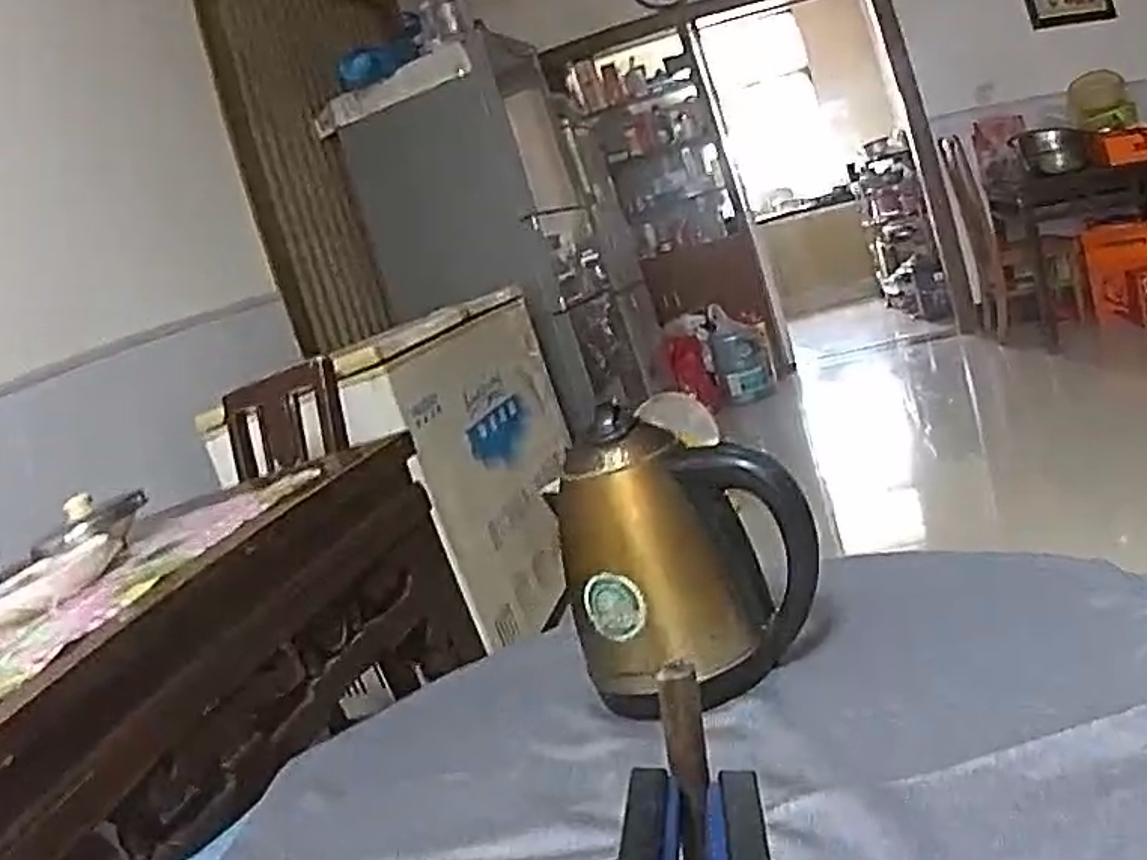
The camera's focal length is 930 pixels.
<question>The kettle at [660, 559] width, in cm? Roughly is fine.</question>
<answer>19 cm</answer>
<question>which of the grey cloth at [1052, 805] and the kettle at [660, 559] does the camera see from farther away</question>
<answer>the kettle</answer>
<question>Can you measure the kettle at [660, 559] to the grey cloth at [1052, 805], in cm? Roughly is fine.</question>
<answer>33 cm</answer>
